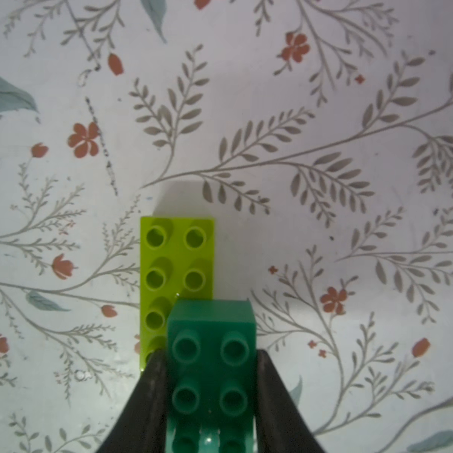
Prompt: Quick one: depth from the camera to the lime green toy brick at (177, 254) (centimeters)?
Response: 10.6cm.

